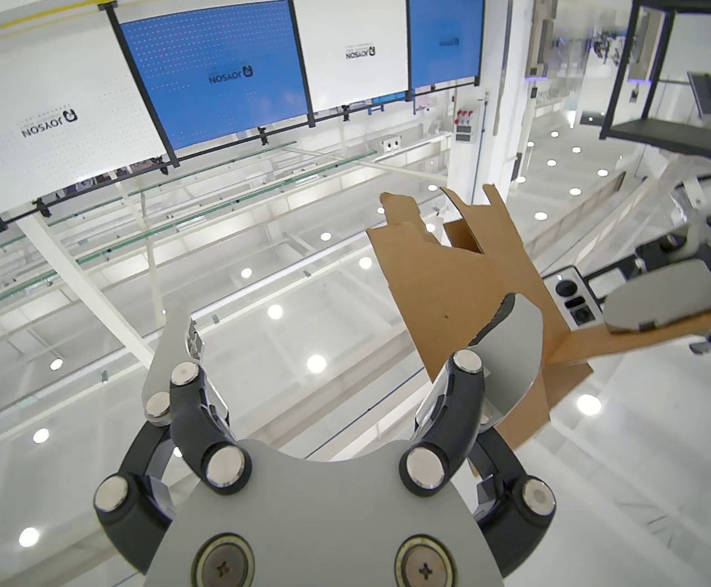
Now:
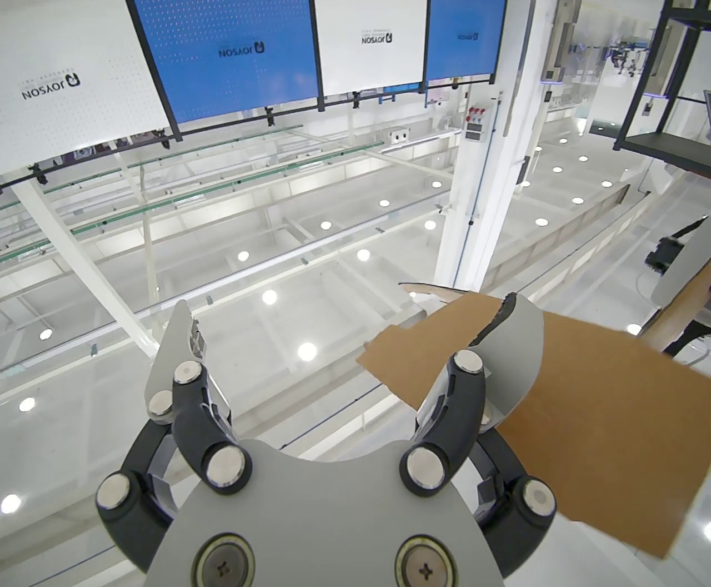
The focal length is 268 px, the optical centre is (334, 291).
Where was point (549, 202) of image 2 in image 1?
[546, 196]
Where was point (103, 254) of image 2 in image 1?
[109, 281]
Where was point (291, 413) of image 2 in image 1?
[304, 427]
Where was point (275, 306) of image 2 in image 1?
[281, 320]
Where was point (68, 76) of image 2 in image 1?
[65, 113]
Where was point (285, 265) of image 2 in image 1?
[288, 279]
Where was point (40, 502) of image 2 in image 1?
[59, 533]
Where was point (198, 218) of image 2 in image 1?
[200, 239]
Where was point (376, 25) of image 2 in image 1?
[359, 40]
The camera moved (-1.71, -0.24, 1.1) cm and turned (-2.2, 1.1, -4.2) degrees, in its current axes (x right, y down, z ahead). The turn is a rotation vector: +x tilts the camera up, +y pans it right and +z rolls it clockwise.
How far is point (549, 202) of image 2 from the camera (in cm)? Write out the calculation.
Match in image 1: (546, 196)
Lens distortion: too large to triangulate
Depth by eye ≈ 464.3 cm
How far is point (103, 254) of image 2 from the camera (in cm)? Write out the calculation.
Match in image 1: (109, 281)
Lens distortion: small
Corrected for the turn = (109, 281) rotated by (2.2, -1.1, 4.2) degrees = (101, 253)
Parallax in x = 101 − 103 = -2 px, too small to triangulate
Depth by eye ≈ 428.8 cm
